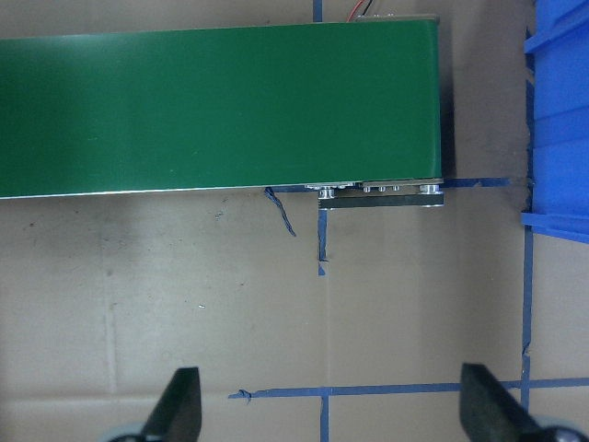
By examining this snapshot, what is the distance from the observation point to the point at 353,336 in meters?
0.500

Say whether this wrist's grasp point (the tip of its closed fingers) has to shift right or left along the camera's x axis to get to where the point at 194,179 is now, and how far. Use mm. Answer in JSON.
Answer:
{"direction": "left", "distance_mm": 110}

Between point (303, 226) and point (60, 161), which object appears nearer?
point (60, 161)

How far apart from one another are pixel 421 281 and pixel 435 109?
0.643ft

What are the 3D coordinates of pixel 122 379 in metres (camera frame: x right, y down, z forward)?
(-0.203, 0.186, 0.501)

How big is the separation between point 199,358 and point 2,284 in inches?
9.53

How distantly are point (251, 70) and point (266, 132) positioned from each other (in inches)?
2.36

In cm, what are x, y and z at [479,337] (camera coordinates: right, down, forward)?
(21.4, 13.6, 50.1)

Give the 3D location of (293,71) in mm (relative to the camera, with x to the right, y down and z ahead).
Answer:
(-3, -143, 409)

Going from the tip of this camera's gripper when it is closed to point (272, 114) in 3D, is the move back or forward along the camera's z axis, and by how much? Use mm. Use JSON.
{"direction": "forward", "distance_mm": 252}

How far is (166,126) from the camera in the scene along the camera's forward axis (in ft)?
1.349

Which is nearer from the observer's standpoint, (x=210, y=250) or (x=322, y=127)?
(x=322, y=127)

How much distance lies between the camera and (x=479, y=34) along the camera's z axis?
47.6 cm

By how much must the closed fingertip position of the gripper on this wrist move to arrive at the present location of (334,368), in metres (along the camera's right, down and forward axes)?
(0.033, 0.116, 0.342)

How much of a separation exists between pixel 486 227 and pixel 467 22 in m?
0.231

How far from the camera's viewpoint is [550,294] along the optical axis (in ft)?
1.636

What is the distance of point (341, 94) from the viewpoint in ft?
1.349

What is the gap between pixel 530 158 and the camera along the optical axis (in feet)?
1.595

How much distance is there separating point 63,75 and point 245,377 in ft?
1.225

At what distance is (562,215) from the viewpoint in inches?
16.44

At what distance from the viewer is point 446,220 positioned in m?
0.491

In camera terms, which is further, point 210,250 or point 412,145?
point 210,250

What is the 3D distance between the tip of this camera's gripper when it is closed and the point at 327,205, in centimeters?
29.1

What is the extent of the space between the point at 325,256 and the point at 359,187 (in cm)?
10.3

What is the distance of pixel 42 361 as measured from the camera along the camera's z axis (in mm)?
498
